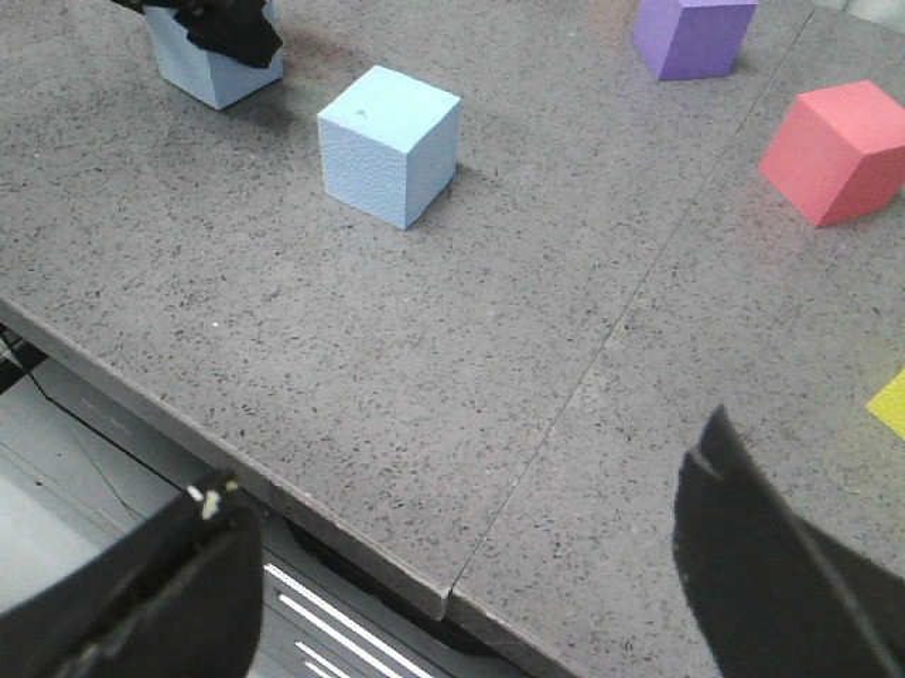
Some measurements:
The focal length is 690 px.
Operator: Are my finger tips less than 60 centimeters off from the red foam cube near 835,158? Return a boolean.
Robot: True
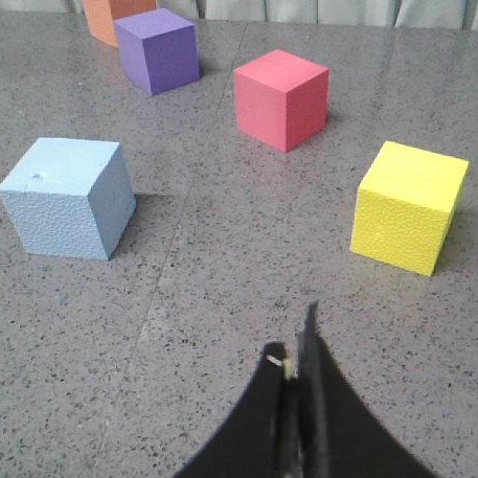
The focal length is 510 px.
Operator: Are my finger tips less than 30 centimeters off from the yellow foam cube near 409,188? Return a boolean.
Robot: True
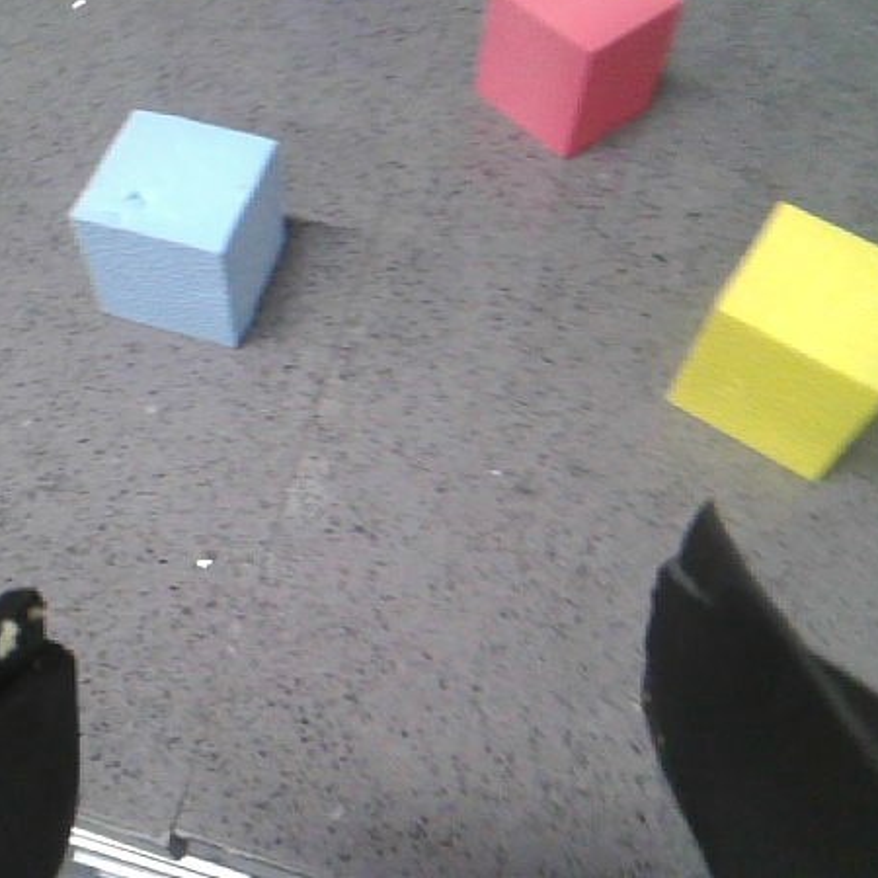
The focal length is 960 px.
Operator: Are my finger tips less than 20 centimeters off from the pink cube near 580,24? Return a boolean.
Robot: False
